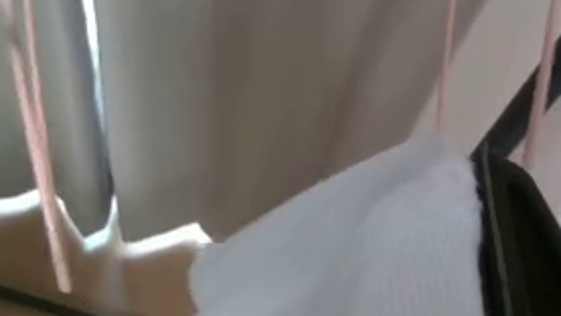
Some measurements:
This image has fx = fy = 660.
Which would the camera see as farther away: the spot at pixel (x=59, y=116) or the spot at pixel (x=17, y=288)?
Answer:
The spot at pixel (x=17, y=288).
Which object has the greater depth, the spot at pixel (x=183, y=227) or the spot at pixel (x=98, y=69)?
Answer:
The spot at pixel (x=183, y=227).
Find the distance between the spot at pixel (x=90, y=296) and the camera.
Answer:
About 119.2 cm.
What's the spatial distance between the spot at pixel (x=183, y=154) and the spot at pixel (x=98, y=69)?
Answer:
About 19.0 cm.
